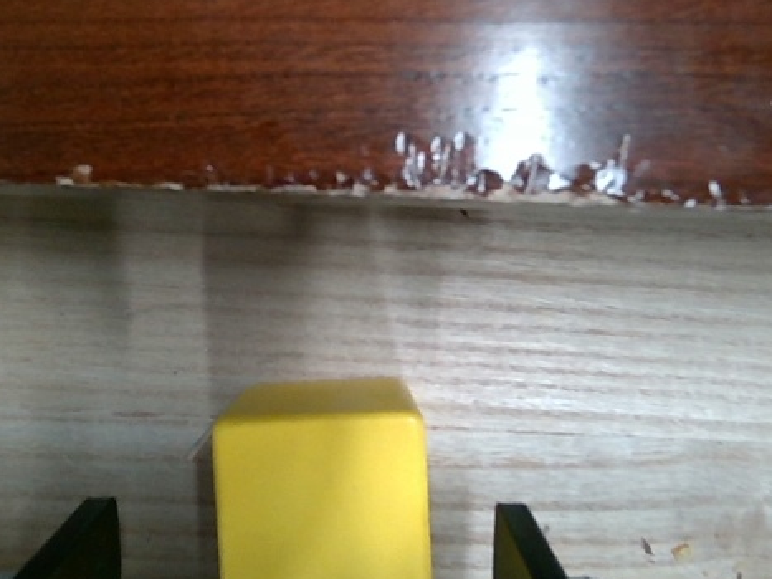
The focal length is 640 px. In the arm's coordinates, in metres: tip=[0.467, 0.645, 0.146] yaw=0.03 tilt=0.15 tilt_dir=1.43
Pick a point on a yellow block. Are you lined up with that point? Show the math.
Yellow block: pixel (319, 502)
Spot straight below the gripper: (312, 518)
Offset right in the picture ≈ 0.002 m
Offset up in the picture ≈ 0.010 m
Picture right, in the arm's axes = (cos(yaw), sin(yaw)) = (cos(0.03), sin(0.03)) = (1.000, 0.030)
Picture up, in the arm's axes = (-sin(yaw), cos(yaw)) = (-0.030, 1.000)
Move = offset right · picture right + offset up · picture up = 0.002 · (1.000, 0.030) + 0.010 · (-0.030, 1.000) = (0.002, 0.010) m
Goal = tip + move = (0.467, 0.645) + (0.002, 0.010) = (0.469, 0.655) m
Length of the move = √(0.002² + 0.010²) = 0.010 m
Lined up (within 0.02 m)? 0.010 < 0.02, so yes
